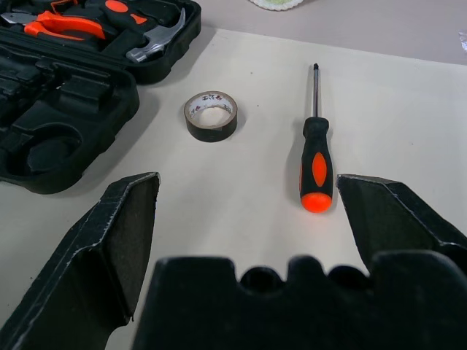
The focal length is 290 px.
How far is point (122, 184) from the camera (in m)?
0.078
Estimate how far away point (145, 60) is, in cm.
30.7
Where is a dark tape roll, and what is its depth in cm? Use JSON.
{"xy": [206, 100], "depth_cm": 27.9}
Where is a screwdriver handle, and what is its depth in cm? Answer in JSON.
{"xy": [317, 178], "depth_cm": 20.8}
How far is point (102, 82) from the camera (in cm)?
28.6
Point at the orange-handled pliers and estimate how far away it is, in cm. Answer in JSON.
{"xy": [47, 23], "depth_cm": 33.3}
